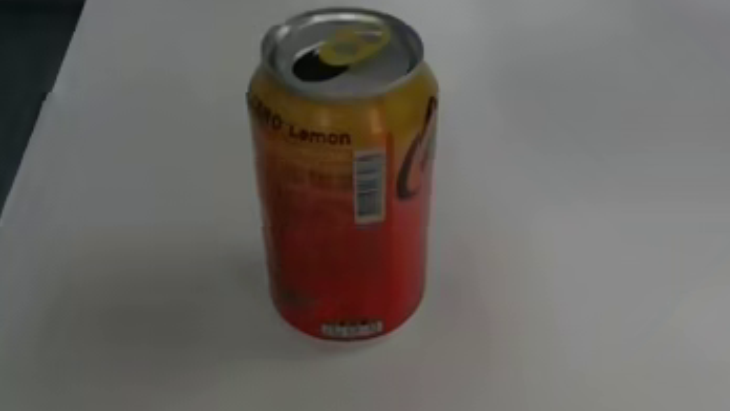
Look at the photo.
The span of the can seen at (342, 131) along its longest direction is 0.129 m.
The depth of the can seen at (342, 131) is 0.261 m.
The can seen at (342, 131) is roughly 0.061 m across.
